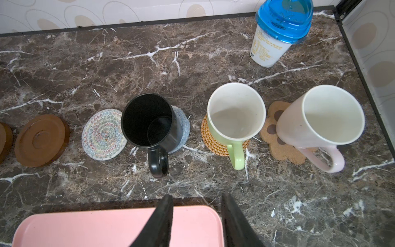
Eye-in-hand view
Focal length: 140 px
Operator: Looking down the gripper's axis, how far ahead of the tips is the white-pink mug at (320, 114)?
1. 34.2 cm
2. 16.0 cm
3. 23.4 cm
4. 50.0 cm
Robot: 2
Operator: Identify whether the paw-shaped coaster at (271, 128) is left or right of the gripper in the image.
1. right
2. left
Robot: 1
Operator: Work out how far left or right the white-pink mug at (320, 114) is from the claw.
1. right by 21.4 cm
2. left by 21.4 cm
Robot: 1
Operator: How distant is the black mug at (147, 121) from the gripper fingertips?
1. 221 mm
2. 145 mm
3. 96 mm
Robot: 1
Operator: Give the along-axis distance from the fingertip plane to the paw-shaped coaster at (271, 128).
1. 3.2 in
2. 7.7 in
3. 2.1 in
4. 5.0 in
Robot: 2
